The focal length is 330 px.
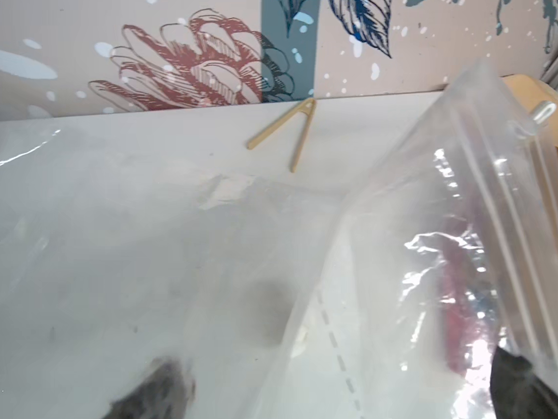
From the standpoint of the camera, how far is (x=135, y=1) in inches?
15.92

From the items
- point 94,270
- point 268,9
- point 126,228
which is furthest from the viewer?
point 268,9

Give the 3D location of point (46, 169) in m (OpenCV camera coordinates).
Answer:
(-0.248, -0.043, 0.414)

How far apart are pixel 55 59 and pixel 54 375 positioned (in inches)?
12.88

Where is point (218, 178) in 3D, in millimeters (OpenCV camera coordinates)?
(-70, -37, 425)

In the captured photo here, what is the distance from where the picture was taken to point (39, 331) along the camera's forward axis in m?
0.329

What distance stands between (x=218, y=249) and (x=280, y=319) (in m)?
0.096

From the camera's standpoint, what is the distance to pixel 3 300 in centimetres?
34.1

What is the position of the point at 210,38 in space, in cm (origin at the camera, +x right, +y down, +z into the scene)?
(-8.8, -21.5, 45.4)

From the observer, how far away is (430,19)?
501 millimetres

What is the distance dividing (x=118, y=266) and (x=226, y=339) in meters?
0.127

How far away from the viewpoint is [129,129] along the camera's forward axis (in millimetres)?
453

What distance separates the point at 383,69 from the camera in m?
0.553

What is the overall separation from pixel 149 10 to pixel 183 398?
39.2 centimetres

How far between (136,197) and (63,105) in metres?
0.182

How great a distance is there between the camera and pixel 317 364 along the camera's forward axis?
321 millimetres

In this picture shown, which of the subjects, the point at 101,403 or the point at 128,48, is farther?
the point at 128,48

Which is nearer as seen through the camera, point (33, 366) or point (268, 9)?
point (33, 366)

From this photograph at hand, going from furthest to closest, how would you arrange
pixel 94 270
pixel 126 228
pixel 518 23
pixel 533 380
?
1. pixel 518 23
2. pixel 126 228
3. pixel 94 270
4. pixel 533 380

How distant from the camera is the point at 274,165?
44.2cm

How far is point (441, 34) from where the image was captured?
52.8cm

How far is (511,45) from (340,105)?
404 mm

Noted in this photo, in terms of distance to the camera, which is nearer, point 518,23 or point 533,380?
point 533,380
